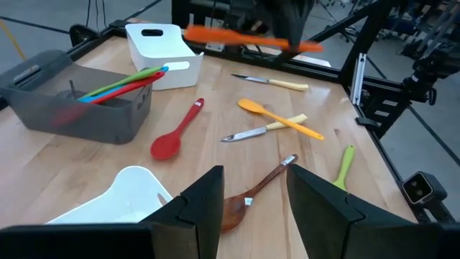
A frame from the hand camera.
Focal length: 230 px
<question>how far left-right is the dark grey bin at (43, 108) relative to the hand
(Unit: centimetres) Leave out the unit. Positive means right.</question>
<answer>-28.5</answer>
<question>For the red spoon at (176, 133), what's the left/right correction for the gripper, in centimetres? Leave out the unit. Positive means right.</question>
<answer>-10.8</answer>
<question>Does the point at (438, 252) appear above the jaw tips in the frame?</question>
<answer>no</answer>
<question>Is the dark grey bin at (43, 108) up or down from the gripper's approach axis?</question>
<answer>down</answer>
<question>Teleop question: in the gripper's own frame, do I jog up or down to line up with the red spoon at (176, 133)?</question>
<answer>down</answer>
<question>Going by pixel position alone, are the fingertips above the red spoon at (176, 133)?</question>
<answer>no</answer>
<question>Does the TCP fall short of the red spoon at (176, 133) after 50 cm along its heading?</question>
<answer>no</answer>
